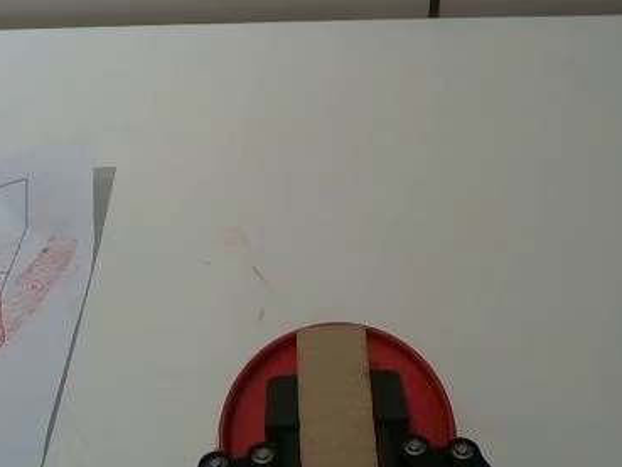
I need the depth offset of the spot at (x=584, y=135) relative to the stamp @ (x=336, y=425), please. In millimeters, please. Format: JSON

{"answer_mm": 107}

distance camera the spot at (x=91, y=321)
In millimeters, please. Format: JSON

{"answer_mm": 223}

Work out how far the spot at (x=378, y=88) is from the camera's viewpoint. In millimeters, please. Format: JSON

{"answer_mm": 278}

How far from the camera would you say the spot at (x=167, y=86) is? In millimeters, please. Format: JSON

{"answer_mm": 285}

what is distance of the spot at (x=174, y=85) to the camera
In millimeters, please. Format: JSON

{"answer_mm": 285}

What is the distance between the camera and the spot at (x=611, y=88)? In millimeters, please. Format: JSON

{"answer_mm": 271}

